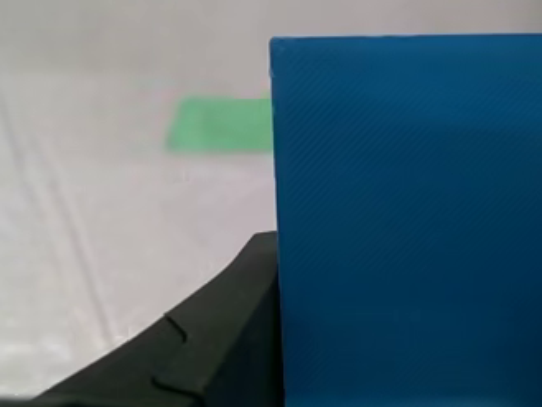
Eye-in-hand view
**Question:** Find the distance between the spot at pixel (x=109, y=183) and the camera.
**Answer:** The estimated depth of the spot at pixel (x=109, y=183) from the camera is 22.8 cm.

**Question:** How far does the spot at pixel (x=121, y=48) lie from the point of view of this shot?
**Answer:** Along the camera's viewing axis, the spot at pixel (x=121, y=48) is 22.6 cm out.

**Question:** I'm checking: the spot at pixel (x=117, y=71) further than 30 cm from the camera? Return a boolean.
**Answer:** False

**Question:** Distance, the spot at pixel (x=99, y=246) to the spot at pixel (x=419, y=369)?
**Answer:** Straight-line distance, the spot at pixel (x=99, y=246) to the spot at pixel (x=419, y=369): 16.1 cm.

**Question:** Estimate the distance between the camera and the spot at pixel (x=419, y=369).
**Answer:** Seen from the camera, the spot at pixel (x=419, y=369) lies at a depth of 8.7 cm.

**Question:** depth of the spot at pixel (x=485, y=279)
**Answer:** The spot at pixel (x=485, y=279) sits 8.4 cm from the camera.

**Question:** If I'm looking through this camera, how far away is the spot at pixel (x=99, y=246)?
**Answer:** Judging by eye, the spot at pixel (x=99, y=246) is 22.8 cm from the camera.

